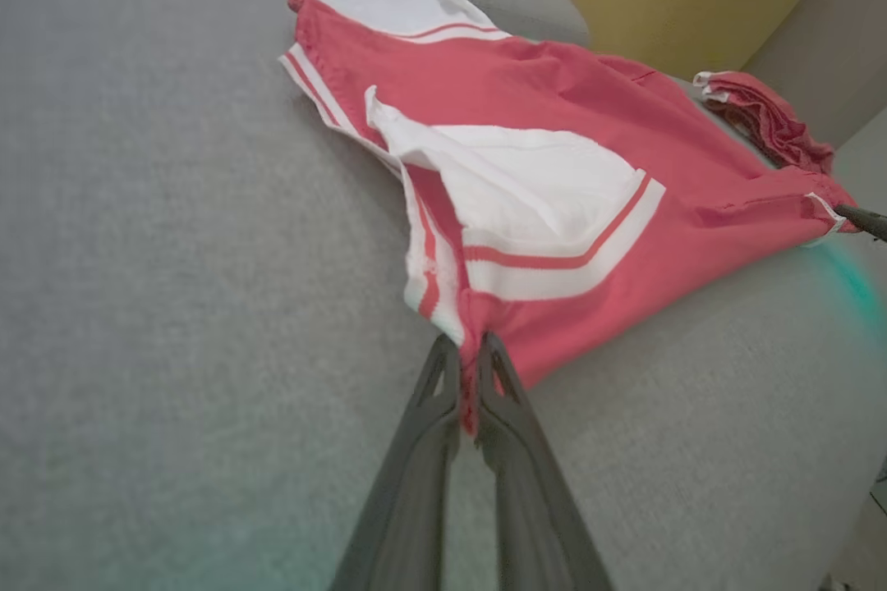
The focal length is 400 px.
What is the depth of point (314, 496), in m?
0.104
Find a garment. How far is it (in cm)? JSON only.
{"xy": [742, 99], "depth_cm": 42.2}
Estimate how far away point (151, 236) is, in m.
0.122
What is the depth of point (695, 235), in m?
0.212
